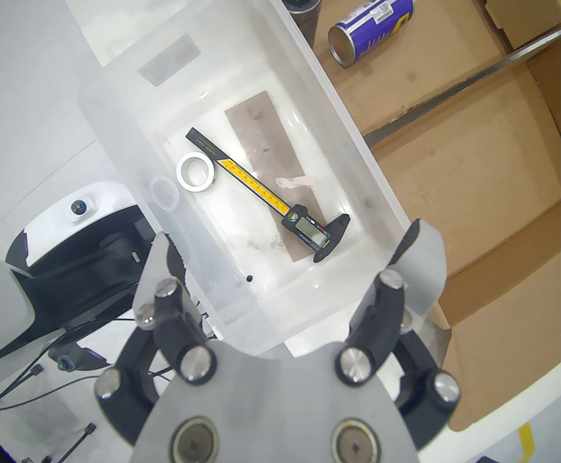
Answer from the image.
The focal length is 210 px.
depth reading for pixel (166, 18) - 25.3 centimeters
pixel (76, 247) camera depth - 68.5 centimeters
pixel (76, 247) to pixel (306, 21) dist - 92.1 centimeters
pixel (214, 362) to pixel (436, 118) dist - 34.5 centimeters
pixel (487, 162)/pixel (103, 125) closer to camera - Pixel (103, 125)
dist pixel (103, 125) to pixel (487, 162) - 44.7 centimeters
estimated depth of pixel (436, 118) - 25.9 centimeters
